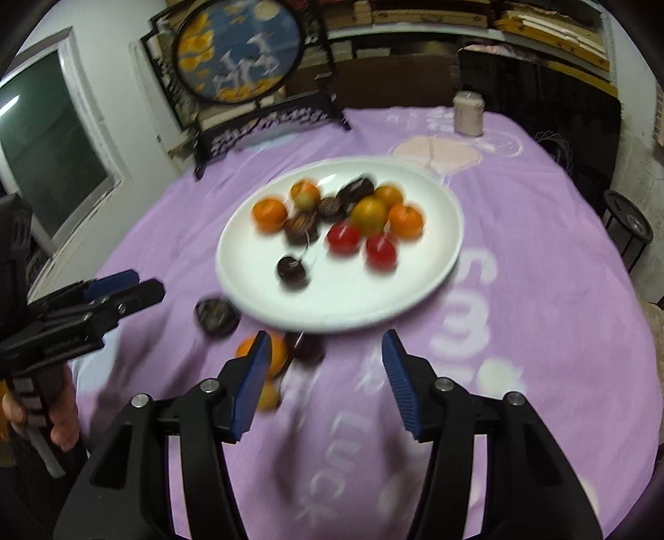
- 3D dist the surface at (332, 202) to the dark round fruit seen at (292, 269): 9.8 centimeters
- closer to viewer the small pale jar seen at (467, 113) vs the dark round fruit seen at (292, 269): the dark round fruit
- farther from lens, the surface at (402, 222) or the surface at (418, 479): the surface at (402, 222)
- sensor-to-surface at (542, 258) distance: 19.4 centimeters
